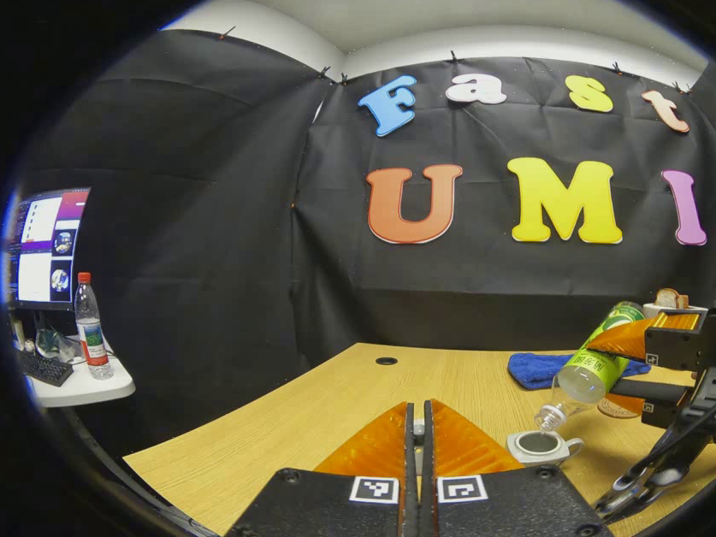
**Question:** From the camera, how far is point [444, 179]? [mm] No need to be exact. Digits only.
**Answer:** 771

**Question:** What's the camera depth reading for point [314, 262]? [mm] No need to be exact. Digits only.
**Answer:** 940

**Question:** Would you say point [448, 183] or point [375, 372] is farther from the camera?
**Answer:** point [448, 183]

